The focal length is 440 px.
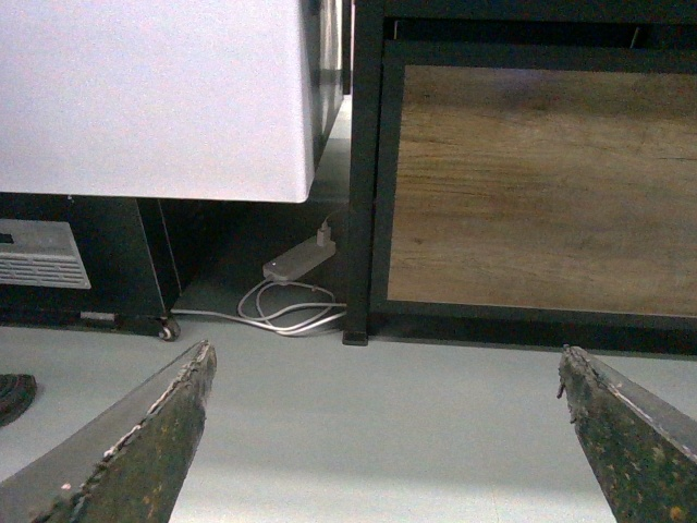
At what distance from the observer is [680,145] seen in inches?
25.49

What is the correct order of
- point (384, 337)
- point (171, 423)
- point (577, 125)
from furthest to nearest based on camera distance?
1. point (384, 337)
2. point (577, 125)
3. point (171, 423)

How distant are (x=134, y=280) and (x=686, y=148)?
0.99 meters

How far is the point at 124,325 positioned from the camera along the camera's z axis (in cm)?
94.0

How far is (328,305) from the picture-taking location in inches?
38.50

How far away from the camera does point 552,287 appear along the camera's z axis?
0.80 meters

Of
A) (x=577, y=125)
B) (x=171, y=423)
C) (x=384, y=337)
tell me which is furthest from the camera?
(x=384, y=337)

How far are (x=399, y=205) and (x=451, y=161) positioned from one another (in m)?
0.11

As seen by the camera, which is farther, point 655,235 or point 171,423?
point 655,235

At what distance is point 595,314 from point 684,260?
0.558ft

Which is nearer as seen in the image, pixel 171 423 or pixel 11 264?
pixel 171 423

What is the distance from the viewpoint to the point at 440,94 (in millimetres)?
640

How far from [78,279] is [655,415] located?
1.00m

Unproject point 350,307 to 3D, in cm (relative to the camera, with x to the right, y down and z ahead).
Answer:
(0.3, 8.2, 87.4)

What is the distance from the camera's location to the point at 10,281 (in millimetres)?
877

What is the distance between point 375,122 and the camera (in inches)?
26.18

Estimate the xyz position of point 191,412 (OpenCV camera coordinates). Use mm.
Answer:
(-32, 29, 87)

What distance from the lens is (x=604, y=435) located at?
0.278ft

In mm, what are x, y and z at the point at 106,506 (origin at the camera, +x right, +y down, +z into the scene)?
(-36, 35, 64)

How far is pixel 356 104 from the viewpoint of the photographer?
658 mm

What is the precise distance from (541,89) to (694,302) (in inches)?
20.04

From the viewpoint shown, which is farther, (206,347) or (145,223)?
(145,223)

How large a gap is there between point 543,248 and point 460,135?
25.9cm
